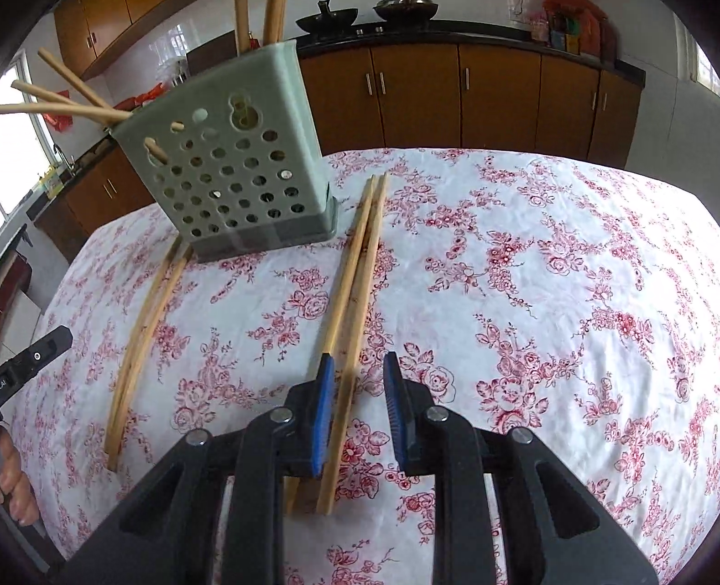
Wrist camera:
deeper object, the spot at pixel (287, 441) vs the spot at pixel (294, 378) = the spot at pixel (294, 378)
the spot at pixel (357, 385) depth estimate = 5.2 inches
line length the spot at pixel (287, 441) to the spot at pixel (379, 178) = 9.2 inches
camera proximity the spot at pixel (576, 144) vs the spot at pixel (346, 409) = the spot at pixel (346, 409)
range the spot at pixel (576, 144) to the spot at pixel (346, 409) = 66.3 inches
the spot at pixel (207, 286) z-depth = 7.7 inches
